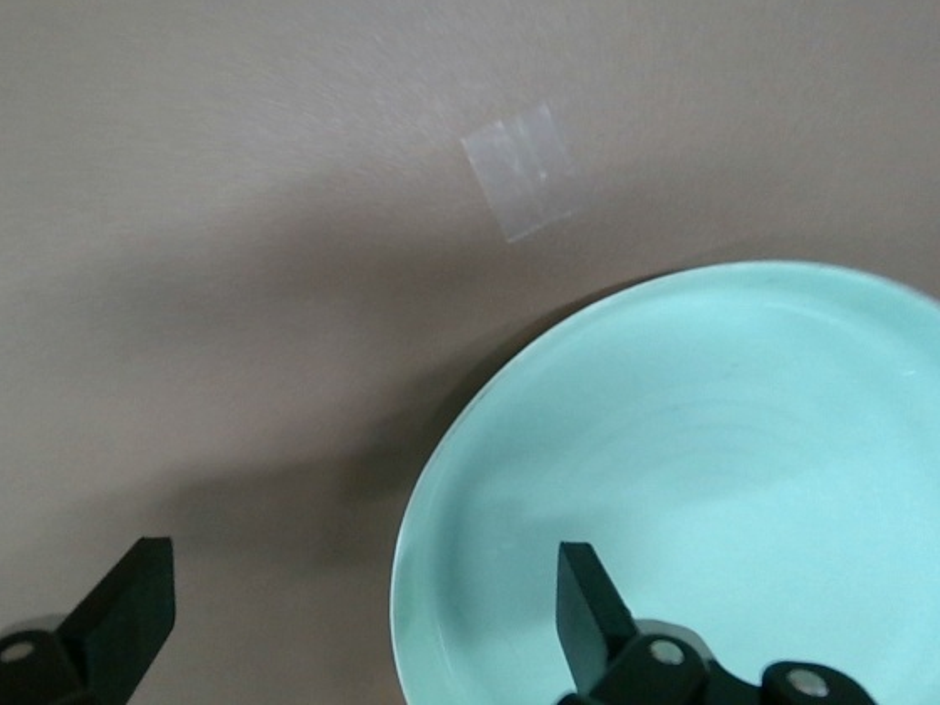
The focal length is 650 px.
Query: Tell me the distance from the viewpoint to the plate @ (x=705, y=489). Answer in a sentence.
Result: The camera depth at the plate @ (x=705, y=489) is 17.7 centimeters.
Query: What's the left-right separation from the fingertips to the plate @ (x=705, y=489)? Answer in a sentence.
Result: Laterally, the plate @ (x=705, y=489) lies away from the gripper tips by 9.2 centimeters to the right.
